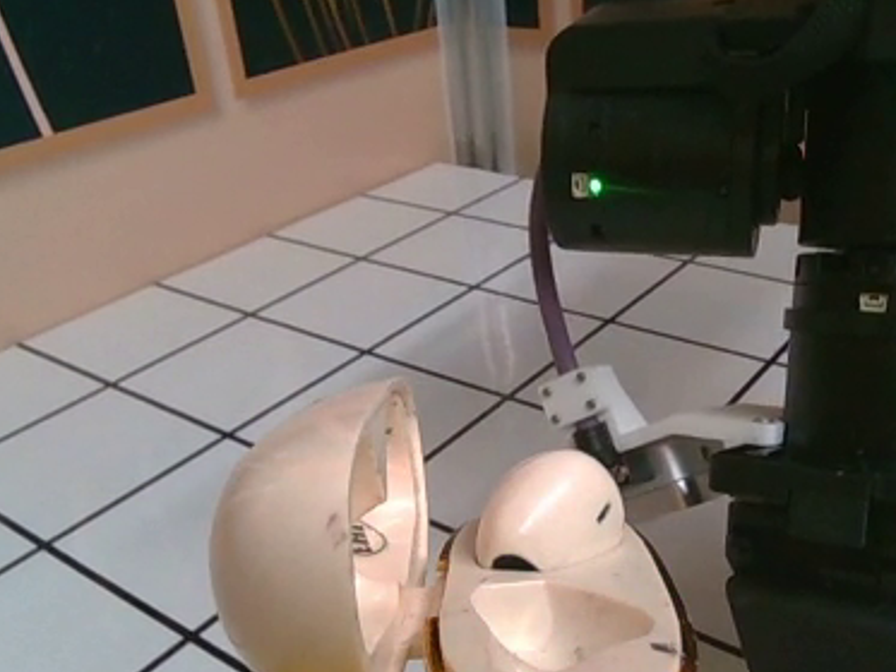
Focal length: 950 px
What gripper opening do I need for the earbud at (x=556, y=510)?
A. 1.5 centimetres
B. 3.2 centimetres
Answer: A.
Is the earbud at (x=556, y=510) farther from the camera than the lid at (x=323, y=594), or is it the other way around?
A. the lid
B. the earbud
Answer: B.
